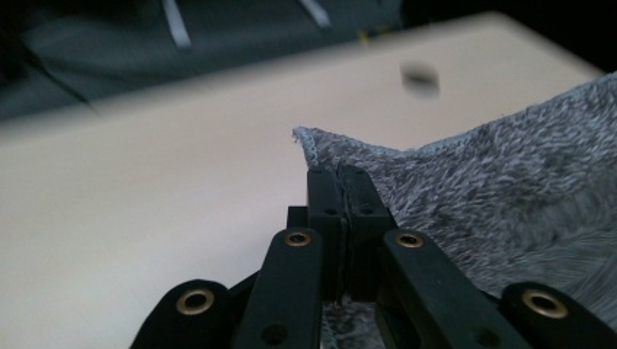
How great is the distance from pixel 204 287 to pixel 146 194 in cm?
24.1

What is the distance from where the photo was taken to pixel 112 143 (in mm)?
301

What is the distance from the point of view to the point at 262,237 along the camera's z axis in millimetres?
255

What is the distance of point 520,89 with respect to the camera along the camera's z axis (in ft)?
1.38

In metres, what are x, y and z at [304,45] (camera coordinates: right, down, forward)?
(-0.020, -0.665, 1.625)

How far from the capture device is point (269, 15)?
178.5 centimetres

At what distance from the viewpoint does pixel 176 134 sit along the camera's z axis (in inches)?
12.41

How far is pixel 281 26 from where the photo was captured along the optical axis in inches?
67.83

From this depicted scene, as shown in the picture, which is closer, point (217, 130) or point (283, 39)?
point (217, 130)

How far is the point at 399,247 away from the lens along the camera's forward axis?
0.07 m

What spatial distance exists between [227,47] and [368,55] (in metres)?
1.29

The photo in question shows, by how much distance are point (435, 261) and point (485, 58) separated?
49.8cm

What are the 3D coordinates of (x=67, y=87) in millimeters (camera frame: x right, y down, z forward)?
(-971, -350, 1261)

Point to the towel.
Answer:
[480, 189]

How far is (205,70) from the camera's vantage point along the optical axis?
1415mm

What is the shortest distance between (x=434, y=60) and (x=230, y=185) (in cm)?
34.2

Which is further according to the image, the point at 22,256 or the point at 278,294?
the point at 22,256

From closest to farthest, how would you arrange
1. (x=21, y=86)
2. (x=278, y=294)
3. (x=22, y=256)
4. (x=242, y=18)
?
(x=278, y=294) → (x=22, y=256) → (x=21, y=86) → (x=242, y=18)
